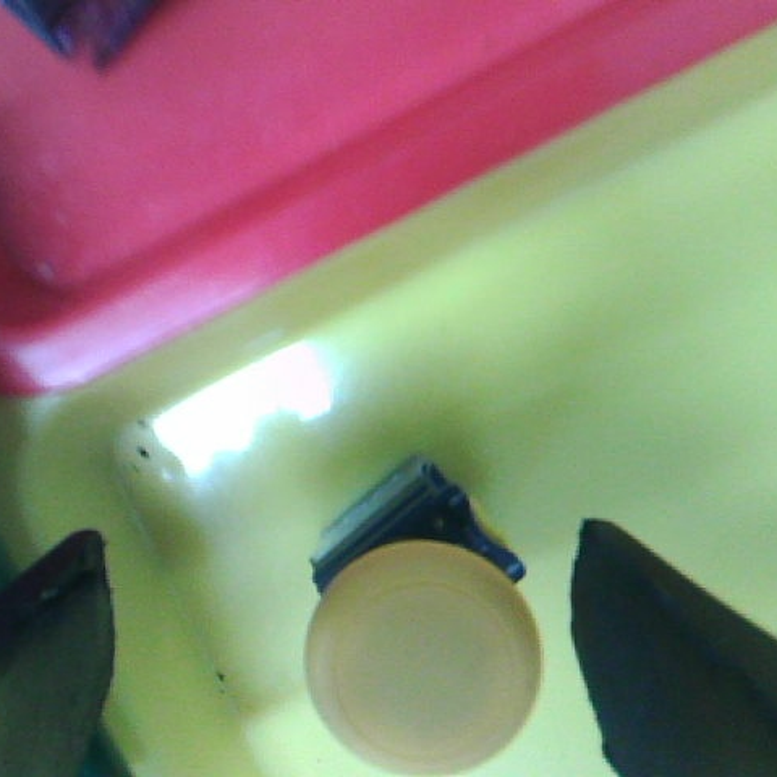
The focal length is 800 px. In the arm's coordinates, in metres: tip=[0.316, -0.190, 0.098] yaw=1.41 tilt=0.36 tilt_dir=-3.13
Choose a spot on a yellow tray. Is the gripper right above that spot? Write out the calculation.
Yellow tray: at (667, 324)
Where the gripper would land: (363, 565)
Error right in the picture ≈ 0.072 m
Error up in the picture ≈ 0.041 m
Picture right, in the arm's axes = (cos(yaw), sin(yaw)) = (cos(1.41), sin(1.41)) = (0.160, 0.987)
Picture up, in the arm's axes = (-sin(yaw), cos(yaw)) = (-0.987, 0.160)
Move = error right × picture right + error up × picture up = 0.072 × (0.160, 0.987) + 0.041 × (-0.987, 0.160) = (-0.029, 0.078) m
Goal = tip + move = (0.316, -0.190) + (-0.029, 0.078) = (0.287, -0.112) m
Distance to move = √((-0.029)² + 0.078²) = 0.083 m
Lined up (within 0.02 m)? 0.083 ≥ 0.02, so no
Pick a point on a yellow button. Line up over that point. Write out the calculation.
Yellow button: at (423, 656)
Where the gripper would land: (363, 565)
Error right in the picture ≈ 0.009 m
Error up in the picture ≈ -0.015 m
Picture right, in the arm's axes = (cos(yaw), sin(yaw)) = (cos(1.41), sin(1.41)) = (0.160, 0.987)
Picture up, in the arm's axes = (-sin(yaw), cos(yaw)) = (-0.987, 0.160)
Move = error right × picture right + error up × picture up = 0.009 × (0.160, 0.987) + (-0.015) × (-0.987, 0.160) = (0.016, 0.006) m
Goal = tip + move = (0.316, -0.190) + (0.016, 0.006) = (0.332, -0.184) m
Distance to move = √(0.016² + 0.006²) = 0.017 m
Lined up before moving (within 0.02 m)? 0.017 < 0.02, so yes
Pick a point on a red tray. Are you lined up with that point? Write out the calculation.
Red tray: at (151, 146)
Where the gripper would land: (363, 565)
Error right in the picture ≈ -0.055 m
Error up in the picture ≈ 0.088 m
Picture right, in the arm's axes = (cos(yaw), sin(yaw)) = (cos(1.41), sin(1.41)) = (0.160, 0.987)
Picture up, in the arm's axes = (-sin(yaw), cos(yaw)) = (-0.987, 0.160)
Move = error right × picture right + error up × picture up = -0.055 × (0.160, 0.987) + 0.088 × (-0.987, 0.160) = (-0.096, -0.040) m
Goal = tip + move = (0.316, -0.190) + (-0.096, -0.040) = (0.220, -0.230) m
Distance to move = √((-0.096)² + (-0.040)²) = 0.104 m
Lined up (within 0.02 m)? 0.104 ≥ 0.02, so no
